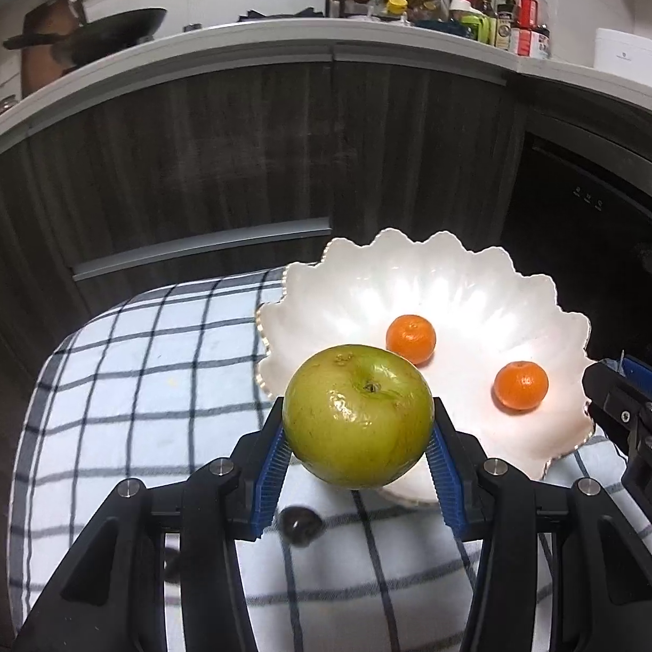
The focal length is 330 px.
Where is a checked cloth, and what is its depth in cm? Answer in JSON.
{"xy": [149, 393], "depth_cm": 25.8}
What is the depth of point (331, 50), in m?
0.402
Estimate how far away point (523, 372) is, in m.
0.239
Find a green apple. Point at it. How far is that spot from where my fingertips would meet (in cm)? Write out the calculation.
Where the fingertips would meet: pixel (356, 407), depth: about 13.1 cm
Green apple: pixel (356, 412), depth: about 8.3 cm
Forward = object depth - fingertip depth = 8.3 - 13.1 = -4.8 cm
Right of the fingertips: about 0.0 cm
Down from the fingertips: about -1.1 cm
Total distance = sqrt(forward^2 + right^2 + down^2) = sqrt((-4.8)^2 + 0.0^2 + (-1.1)^2) = 4.9 cm
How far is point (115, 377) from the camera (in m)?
0.263
